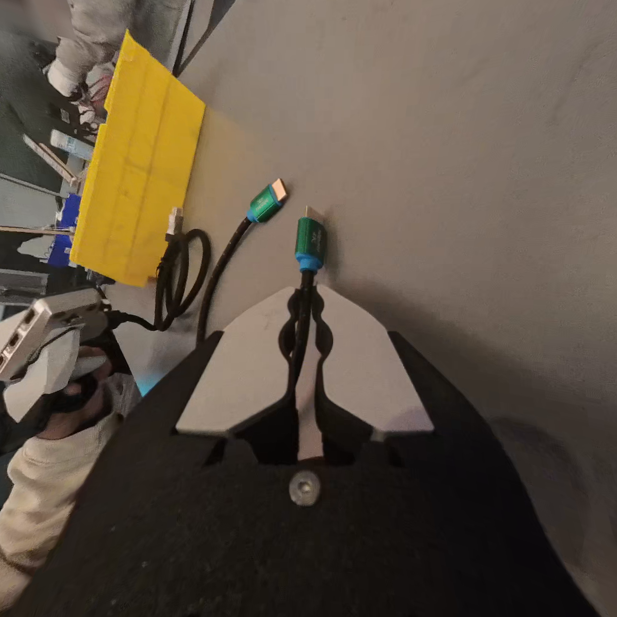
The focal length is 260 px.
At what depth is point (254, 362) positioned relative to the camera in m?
0.081

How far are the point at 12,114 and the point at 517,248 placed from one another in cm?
313.7

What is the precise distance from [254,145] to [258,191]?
5.9 cm

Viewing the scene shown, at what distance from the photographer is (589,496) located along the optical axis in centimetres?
7.3

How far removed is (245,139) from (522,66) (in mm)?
240

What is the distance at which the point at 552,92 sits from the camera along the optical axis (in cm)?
9.4

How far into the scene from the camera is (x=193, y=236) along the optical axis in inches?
12.29

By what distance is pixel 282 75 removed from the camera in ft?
0.777

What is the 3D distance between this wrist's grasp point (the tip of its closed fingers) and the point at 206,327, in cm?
15.9

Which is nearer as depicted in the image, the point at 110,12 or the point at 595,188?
the point at 595,188

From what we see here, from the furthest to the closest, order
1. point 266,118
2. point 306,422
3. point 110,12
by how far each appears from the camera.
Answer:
point 110,12, point 266,118, point 306,422

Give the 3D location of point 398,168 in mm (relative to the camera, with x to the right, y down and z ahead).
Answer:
(47, -73, 135)

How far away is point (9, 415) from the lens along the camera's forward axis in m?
0.218

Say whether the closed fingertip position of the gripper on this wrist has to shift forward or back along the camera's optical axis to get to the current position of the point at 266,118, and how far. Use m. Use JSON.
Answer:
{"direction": "forward", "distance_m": 0.101}

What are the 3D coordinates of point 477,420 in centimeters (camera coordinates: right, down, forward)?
(4.3, 2.8, 6.5)

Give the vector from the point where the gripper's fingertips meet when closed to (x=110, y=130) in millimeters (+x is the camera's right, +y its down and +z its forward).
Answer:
(-230, -197, 159)

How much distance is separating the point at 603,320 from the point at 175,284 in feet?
1.251

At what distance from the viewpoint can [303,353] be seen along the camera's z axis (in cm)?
14.0

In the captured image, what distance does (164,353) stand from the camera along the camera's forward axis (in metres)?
0.335

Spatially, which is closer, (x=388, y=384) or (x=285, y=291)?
(x=388, y=384)

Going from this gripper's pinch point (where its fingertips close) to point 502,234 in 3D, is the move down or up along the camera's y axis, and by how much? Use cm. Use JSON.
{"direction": "up", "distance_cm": 1.8}

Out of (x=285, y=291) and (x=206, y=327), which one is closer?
(x=285, y=291)

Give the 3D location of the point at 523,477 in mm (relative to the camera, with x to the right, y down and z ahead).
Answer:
(69, 54, 83)

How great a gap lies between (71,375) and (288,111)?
0.993 feet

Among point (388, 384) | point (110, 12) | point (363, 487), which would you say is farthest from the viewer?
point (110, 12)

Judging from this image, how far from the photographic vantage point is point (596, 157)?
0.083m

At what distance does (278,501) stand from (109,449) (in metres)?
0.042
